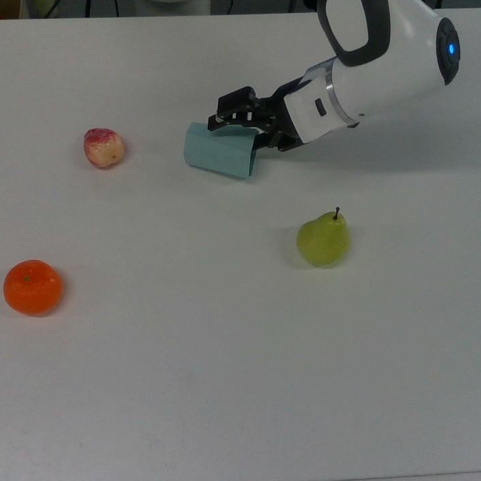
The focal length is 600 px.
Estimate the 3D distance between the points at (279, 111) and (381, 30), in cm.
18.0
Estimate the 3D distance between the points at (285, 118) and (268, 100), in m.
0.039
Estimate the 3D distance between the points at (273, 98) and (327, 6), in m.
0.155
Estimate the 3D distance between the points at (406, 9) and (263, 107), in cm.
22.8
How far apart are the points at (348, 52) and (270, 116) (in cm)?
16.9
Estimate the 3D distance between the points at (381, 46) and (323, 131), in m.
0.118
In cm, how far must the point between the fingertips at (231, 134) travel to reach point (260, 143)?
4.6
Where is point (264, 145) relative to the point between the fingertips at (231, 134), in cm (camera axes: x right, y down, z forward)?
5.0, 1.5, 0.2
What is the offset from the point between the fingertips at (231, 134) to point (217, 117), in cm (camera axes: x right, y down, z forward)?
-2.2, -1.6, -5.4
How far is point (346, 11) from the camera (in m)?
0.672
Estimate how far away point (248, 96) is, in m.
0.804
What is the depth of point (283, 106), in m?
0.797
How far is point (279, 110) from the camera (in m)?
0.802
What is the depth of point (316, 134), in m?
0.733
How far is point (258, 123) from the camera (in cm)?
84.1
